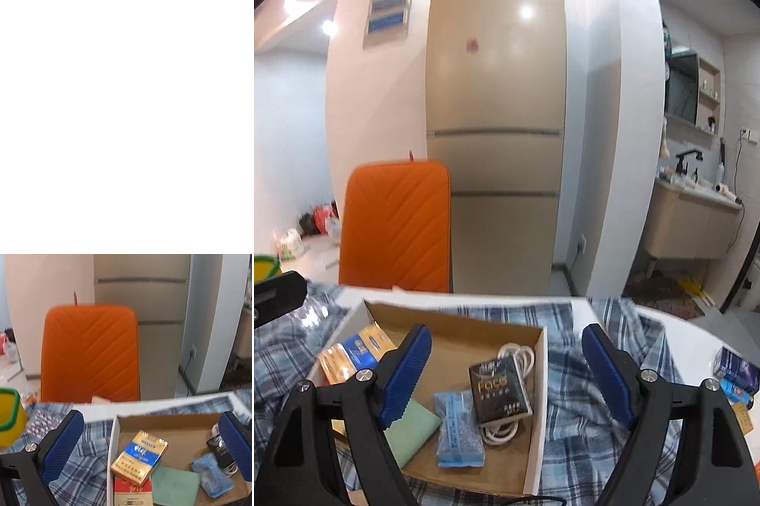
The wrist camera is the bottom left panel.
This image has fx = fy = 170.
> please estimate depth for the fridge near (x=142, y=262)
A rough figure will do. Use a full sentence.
The camera is separated from the fridge near (x=142, y=262) by 70 cm.
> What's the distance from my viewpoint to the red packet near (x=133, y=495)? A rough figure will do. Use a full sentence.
From where the picture was taken, the red packet near (x=133, y=495) is about 21 cm away.
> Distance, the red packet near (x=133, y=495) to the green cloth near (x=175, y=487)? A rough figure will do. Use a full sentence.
The real-world distance between the red packet near (x=133, y=495) and the green cloth near (x=175, y=487) is approximately 7 cm.
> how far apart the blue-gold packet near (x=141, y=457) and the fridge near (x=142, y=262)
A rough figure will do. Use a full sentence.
The distance of the blue-gold packet near (x=141, y=457) from the fridge near (x=142, y=262) is about 84 cm.
